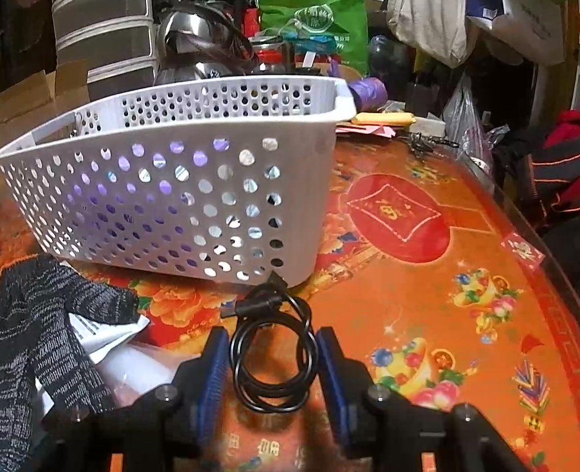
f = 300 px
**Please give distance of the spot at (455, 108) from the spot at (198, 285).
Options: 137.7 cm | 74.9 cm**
74.9 cm

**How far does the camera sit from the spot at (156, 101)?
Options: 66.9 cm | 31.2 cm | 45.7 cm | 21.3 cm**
31.2 cm

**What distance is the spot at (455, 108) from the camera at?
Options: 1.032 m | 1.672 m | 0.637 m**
0.637 m

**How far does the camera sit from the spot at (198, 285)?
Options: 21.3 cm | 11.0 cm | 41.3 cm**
21.3 cm

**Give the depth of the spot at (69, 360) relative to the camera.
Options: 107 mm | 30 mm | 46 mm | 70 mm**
107 mm

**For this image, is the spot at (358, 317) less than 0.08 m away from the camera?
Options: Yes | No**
No

